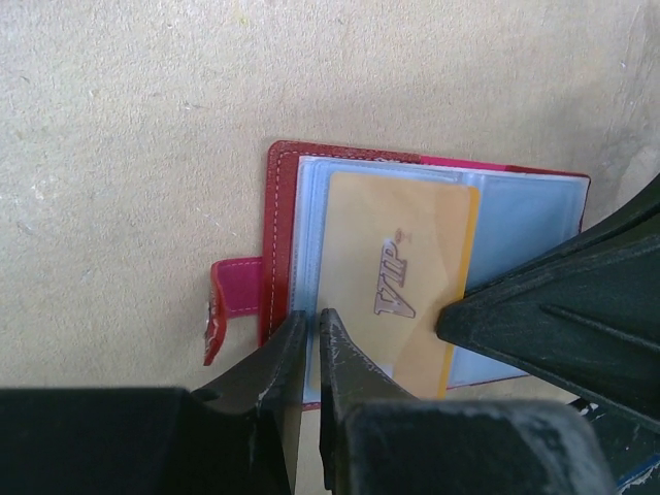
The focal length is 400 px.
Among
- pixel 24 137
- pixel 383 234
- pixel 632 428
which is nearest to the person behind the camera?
pixel 24 137

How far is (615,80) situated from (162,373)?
0.811ft

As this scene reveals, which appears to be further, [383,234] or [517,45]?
[517,45]

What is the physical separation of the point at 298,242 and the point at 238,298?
0.029 metres

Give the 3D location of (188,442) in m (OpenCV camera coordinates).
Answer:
(-0.013, 0.017, 0.035)

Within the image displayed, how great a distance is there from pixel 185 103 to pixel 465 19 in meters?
0.117

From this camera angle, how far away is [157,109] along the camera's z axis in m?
0.127

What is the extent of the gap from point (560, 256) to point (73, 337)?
16.8 cm

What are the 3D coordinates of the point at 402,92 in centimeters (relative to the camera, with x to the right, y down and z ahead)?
(2.7, -6.3, 15.7)

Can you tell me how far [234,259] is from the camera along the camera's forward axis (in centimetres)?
14.3

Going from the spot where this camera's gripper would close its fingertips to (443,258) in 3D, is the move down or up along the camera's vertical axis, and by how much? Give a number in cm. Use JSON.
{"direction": "up", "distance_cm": 2.2}

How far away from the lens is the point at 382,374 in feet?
0.283

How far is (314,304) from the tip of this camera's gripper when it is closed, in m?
0.005

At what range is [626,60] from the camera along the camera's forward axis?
20.1 cm

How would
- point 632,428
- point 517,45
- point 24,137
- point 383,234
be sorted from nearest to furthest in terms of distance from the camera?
point 24,137
point 383,234
point 517,45
point 632,428

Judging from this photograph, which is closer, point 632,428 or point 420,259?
point 420,259

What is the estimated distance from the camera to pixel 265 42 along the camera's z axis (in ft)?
0.445

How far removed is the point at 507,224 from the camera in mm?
174

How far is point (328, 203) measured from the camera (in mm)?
145

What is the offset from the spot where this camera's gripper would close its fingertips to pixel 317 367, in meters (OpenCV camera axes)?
(0.001, 0.020, 0.007)

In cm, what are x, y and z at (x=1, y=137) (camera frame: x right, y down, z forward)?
(-9.5, -3.2, 11.3)

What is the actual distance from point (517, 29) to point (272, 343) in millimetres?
169

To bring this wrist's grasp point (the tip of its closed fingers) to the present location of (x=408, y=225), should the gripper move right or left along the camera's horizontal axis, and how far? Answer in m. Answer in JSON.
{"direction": "right", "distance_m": 0.036}

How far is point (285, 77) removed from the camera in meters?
0.140

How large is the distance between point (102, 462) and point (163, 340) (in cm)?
11.8

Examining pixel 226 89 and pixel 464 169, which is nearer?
pixel 226 89

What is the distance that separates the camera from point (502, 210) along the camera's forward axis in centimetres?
17.2
